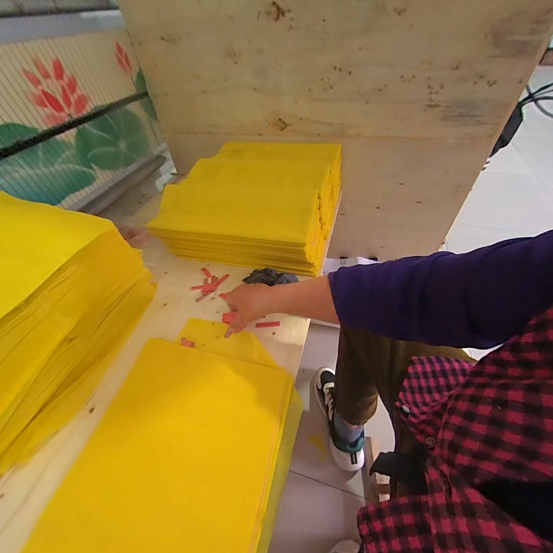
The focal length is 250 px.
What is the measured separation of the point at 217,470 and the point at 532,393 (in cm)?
36.0

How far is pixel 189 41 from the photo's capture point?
676 millimetres

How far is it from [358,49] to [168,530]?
959mm

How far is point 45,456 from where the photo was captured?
37.5cm

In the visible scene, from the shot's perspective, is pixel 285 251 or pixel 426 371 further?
pixel 285 251

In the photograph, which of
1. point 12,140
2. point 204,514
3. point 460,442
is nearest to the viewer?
point 460,442

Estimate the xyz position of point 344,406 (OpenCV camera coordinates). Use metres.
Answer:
(0.168, 0.324, 0.611)

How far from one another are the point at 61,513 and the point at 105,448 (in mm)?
72

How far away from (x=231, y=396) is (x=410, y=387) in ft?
0.952

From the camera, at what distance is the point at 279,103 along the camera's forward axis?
70.1 centimetres

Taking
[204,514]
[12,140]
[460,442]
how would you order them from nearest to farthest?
[460,442]
[204,514]
[12,140]

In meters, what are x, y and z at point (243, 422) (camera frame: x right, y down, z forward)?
(-0.050, 0.219, 0.368)

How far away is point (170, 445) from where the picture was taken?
35.4 cm

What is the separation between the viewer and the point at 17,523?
1.083 feet

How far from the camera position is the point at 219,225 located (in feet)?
1.698

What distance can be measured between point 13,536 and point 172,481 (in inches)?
8.37

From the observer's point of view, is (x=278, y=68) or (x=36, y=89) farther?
(x=278, y=68)

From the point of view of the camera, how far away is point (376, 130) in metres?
0.675

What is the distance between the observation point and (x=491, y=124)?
60.9 centimetres

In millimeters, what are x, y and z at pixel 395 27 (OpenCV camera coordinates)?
(266, -557, 550)

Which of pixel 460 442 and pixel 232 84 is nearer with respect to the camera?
pixel 460 442

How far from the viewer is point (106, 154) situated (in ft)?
2.296

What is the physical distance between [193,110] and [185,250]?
1.702ft
